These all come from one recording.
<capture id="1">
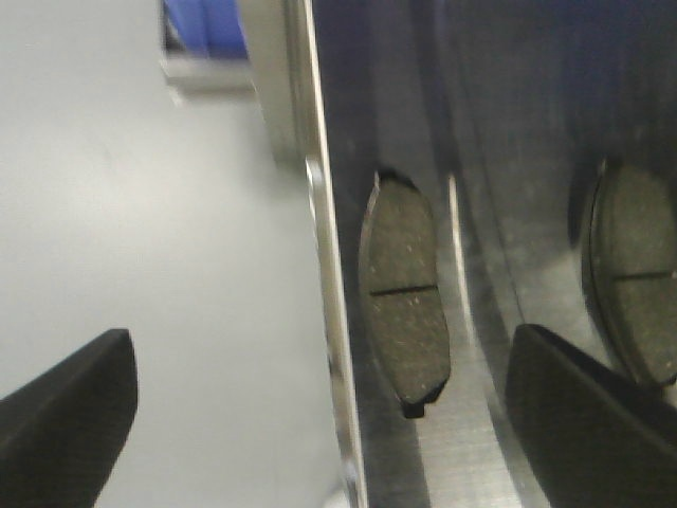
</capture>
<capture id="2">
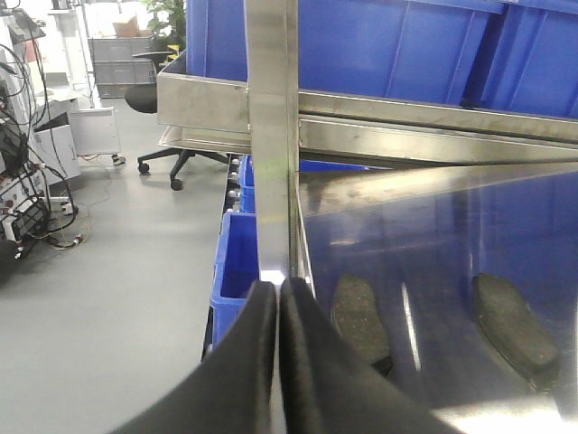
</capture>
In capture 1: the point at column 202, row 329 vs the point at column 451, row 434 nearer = The point at column 451, row 434
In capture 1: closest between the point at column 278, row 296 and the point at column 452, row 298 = The point at column 452, row 298
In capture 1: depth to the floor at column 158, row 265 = 1.047 m
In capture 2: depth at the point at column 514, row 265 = 0.402 m
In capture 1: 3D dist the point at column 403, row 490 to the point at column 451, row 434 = 0.032 m
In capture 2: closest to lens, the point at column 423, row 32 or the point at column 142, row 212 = The point at column 423, row 32
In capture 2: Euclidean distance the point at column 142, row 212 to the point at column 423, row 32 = 1.831 m
